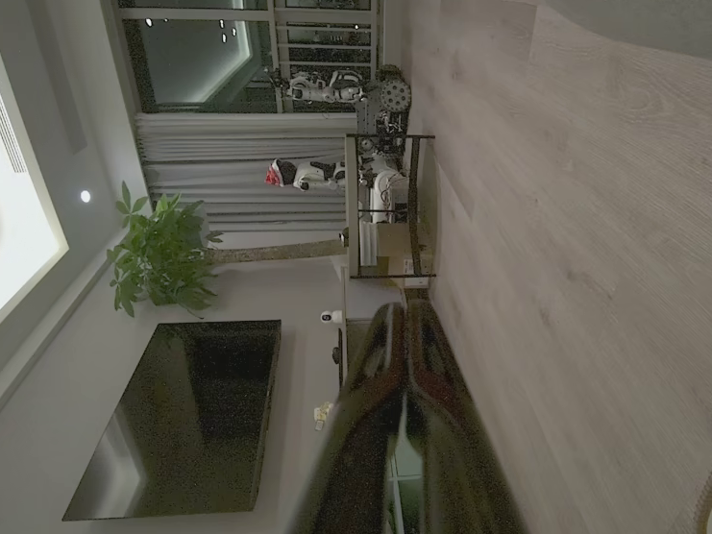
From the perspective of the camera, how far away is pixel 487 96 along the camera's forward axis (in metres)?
1.537

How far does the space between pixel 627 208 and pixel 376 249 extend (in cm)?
188.7

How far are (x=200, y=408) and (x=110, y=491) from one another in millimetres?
512

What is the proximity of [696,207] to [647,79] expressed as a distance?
235mm

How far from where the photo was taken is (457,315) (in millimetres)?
2142

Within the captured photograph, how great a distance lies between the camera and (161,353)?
3.064 m

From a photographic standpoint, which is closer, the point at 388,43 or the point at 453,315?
the point at 453,315

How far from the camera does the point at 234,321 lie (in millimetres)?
3219

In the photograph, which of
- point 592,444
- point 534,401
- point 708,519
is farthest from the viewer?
point 534,401

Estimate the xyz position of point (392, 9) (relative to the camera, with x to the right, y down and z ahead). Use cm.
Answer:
(27.7, -195.5, 352.6)

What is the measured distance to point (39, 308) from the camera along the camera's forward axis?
341.6cm

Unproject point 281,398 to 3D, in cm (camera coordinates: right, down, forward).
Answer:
(-38.4, 68.7, 261.5)

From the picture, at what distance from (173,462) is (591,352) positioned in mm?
2080

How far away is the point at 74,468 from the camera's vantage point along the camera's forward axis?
2.484 metres

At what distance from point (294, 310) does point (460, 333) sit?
4.571 ft

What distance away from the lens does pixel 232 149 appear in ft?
13.062

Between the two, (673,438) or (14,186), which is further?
(14,186)

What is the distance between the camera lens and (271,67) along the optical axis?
385.4 centimetres

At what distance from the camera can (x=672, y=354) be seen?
0.701 m

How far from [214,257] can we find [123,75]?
161.6 centimetres

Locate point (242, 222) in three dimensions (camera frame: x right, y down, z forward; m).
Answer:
(-0.956, -0.382, 4.204)

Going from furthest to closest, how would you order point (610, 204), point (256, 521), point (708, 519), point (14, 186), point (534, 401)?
point (14, 186)
point (256, 521)
point (534, 401)
point (610, 204)
point (708, 519)

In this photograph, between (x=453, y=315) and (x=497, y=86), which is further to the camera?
(x=453, y=315)
